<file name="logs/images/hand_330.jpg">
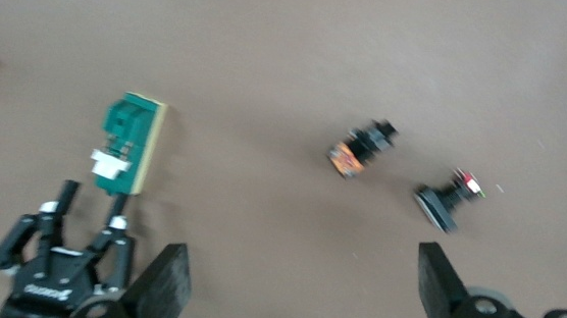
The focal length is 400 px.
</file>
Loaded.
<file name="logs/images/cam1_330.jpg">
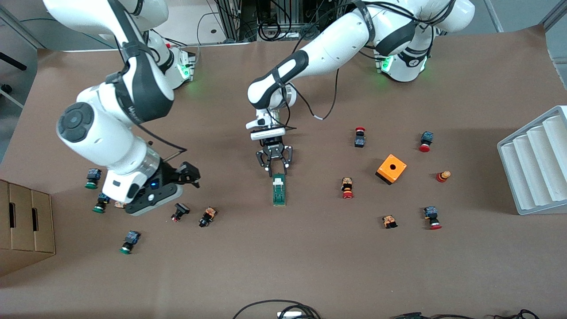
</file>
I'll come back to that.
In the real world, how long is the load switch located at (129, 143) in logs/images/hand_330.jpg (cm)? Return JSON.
{"result_cm": 12.3}
